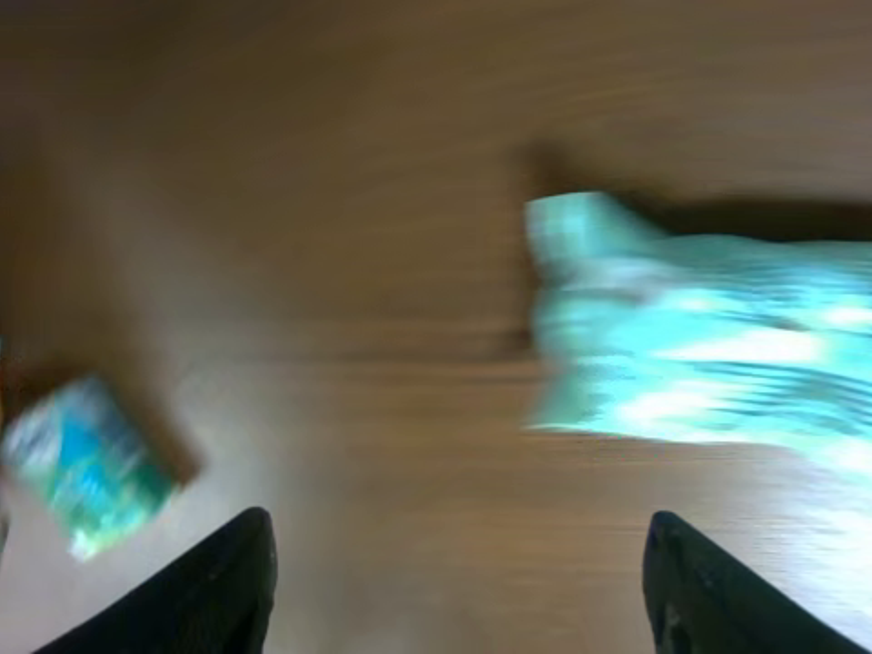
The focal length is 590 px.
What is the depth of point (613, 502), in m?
0.25
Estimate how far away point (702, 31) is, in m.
0.19
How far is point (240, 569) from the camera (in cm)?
8.1
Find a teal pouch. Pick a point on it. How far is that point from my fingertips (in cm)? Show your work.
Where the fingertips would meet: at (454, 541), depth ≈ 9.5 cm
Teal pouch: at (725, 338), depth ≈ 19.9 cm
Forward = object depth − fingertip depth = 19.9 − 9.5 = 10.4 cm
Right of the fingertips ≈ 9.1 cm
Down from the fingertips ≈ -3.0 cm
Straight-line distance = √(forward² + right² + down²) = √(10.4² + 9.1² + (-3.0)²) = 14.1 cm
